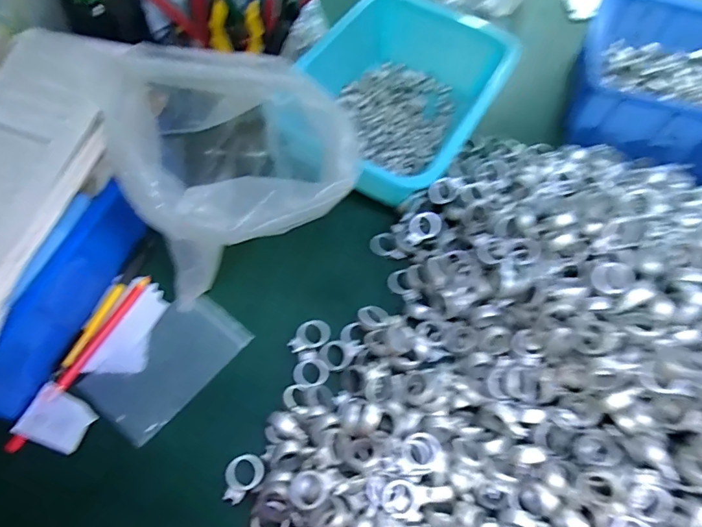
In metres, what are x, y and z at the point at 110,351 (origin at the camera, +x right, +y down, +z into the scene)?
(-0.215, 0.079, 0.384)

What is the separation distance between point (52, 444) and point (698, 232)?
1.766ft

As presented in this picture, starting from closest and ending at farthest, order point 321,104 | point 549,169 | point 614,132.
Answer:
point 321,104
point 549,169
point 614,132

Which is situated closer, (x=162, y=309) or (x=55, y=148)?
(x=55, y=148)

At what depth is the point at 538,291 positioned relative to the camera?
0.369 m

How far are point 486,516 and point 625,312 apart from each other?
0.188 meters

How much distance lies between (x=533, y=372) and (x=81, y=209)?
385 mm

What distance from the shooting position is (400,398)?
0.354 meters

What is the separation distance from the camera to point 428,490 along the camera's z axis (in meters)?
0.319

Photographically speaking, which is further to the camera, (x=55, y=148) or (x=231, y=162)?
(x=231, y=162)

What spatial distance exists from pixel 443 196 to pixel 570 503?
288 mm

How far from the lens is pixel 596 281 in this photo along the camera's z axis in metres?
0.353

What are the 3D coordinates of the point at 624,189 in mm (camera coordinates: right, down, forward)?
(234, -62, 387)

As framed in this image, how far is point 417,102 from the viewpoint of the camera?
1.796ft

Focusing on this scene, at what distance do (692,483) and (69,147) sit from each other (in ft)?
1.667

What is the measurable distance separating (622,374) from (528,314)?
84mm

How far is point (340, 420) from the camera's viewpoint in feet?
1.103

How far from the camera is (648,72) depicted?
55.7cm

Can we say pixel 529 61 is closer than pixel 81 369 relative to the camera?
No

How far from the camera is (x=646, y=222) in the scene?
1.230 feet

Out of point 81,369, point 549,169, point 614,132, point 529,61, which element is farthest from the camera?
point 529,61

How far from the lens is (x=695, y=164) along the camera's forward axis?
1.639ft

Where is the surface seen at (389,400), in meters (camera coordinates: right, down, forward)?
(0.032, 0.113, 0.358)
